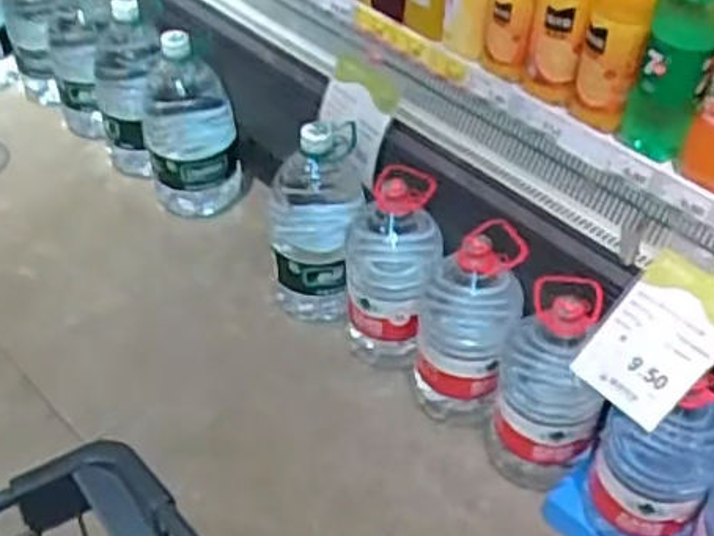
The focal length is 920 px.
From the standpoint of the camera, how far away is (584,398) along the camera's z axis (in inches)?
49.42

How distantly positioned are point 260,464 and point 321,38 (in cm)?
76.0

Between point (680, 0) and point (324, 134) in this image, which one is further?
point (324, 134)

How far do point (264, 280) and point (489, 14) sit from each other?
1.926 feet

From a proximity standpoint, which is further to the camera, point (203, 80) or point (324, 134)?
point (203, 80)

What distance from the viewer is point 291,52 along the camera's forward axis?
1712 millimetres

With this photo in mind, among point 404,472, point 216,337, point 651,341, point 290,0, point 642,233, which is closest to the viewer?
point 651,341

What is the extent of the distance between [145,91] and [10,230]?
37.3 cm

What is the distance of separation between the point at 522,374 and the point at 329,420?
1.159ft

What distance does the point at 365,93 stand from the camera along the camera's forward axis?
149.8 cm

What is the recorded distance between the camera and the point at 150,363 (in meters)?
1.589

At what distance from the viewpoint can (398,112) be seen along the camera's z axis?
148.3 cm

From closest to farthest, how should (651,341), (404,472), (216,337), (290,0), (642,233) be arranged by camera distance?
1. (651,341)
2. (642,233)
3. (404,472)
4. (216,337)
5. (290,0)

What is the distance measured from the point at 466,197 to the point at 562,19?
0.294 meters

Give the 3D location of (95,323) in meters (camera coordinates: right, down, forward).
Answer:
(-0.449, 0.094, 1.598)

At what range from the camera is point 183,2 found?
6.221 feet

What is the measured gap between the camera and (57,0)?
199.2cm

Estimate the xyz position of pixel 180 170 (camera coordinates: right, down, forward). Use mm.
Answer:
(-335, -185, 1756)

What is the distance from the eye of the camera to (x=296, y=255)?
59.67 inches

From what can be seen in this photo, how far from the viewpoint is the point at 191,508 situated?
1.270m

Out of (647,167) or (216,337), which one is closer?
(647,167)

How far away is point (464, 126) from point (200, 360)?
600 millimetres

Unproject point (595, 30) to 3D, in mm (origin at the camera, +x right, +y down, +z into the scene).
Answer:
(321, -320, 1227)
